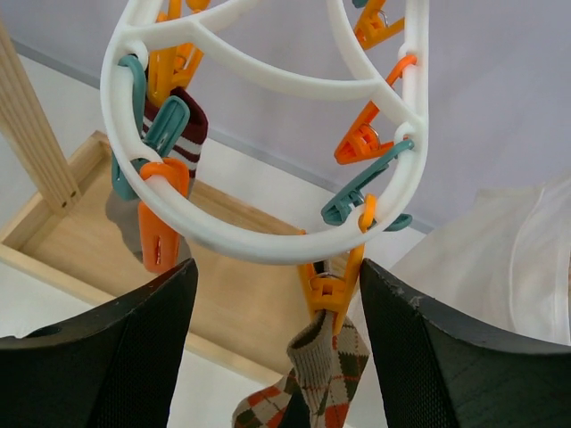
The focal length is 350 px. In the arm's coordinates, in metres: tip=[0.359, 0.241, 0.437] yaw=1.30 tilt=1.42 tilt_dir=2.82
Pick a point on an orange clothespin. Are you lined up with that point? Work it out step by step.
Orange clothespin: at (327, 292)
Going straight down, the gripper lands at: (276, 264)
Error right in the picture ≈ 0.021 m
Error up in the picture ≈ -0.012 m
Picture right, in the arm's axes = (cos(yaw), sin(yaw)) = (cos(1.30), sin(1.30)) = (0.267, 0.964)
Picture up, in the arm's axes = (-sin(yaw), cos(yaw)) = (-0.964, 0.267)
Move = error right · picture right + error up · picture up = 0.021 · (0.267, 0.964) + (-0.012) · (-0.964, 0.267) = (0.017, 0.017) m
Target = tip + move = (0.359, 0.241) + (0.017, 0.017) = (0.376, 0.258) m
Distance to move = √(0.017² + 0.017²) = 0.024 m
Lined up (within 0.02 m)? 0.024 ≥ 0.02, so no
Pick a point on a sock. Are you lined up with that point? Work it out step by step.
Sock: at (343, 363)
Going straight down, the gripper lands at: (276, 264)
Error right in the picture ≈ 0.074 m
Error up in the picture ≈ -0.023 m
Picture right, in the arm's axes = (cos(yaw), sin(yaw)) = (cos(1.30), sin(1.30)) = (0.267, 0.964)
Picture up, in the arm's axes = (-sin(yaw), cos(yaw)) = (-0.964, 0.267)
Move = error right · picture right + error up · picture up = 0.074 · (0.267, 0.964) + (-0.023) · (-0.964, 0.267) = (0.042, 0.065) m
Target = tip + move = (0.359, 0.241) + (0.042, 0.065) = (0.401, 0.306) m
Distance to move = √(0.042² + 0.065²) = 0.077 m
Lined up (within 0.02 m)? 0.077 ≥ 0.02, so no
